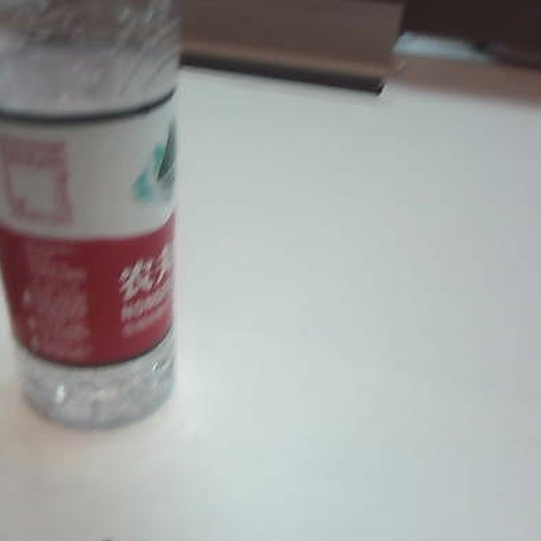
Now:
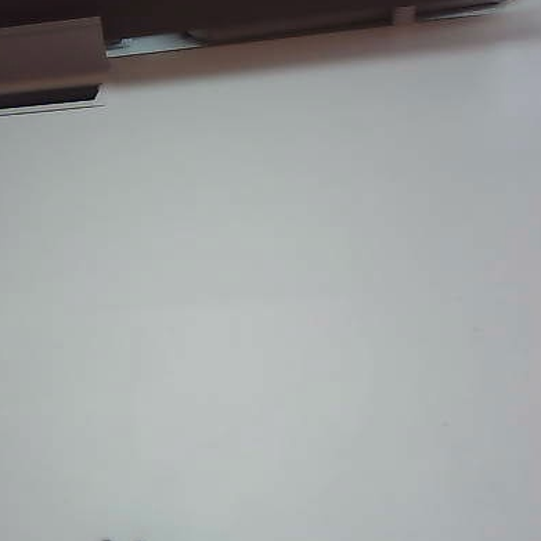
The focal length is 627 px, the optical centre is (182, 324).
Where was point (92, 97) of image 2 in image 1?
[376, 90]
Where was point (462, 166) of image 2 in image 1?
out of view
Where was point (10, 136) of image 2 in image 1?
[283, 114]
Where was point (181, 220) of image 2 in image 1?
[513, 286]
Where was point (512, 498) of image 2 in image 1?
out of view
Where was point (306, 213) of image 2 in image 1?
out of view
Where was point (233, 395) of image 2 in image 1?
out of view
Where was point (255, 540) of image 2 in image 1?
out of view
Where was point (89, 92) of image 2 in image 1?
[371, 85]
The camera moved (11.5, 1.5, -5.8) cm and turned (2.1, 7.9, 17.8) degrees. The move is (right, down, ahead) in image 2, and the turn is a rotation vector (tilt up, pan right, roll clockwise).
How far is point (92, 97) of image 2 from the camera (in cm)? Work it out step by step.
Match in image 1: (376, 90)
Lens distortion: small
With the camera's turn undone = (376, 90) rotated by (-2.1, -7.9, -17.8) degrees = (211, 88)
Parallax in x = 211 − 92 = 119 px
Pixels from centre = 211 − 182 = 29 px
Depth = (focal length × move right − pixels from centre × move ahead) ÷ parallax = (627 × 11.5 − 29 × (-5.8)) ÷ 119 = (7210.5 − (-168.2)) ÷ 119 = 7378.7 ÷ 119 = 62.0 cm
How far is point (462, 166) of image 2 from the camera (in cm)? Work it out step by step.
Match in image 1: out of view, so can't triangulate
Depth by eye ≈ 42.0 cm
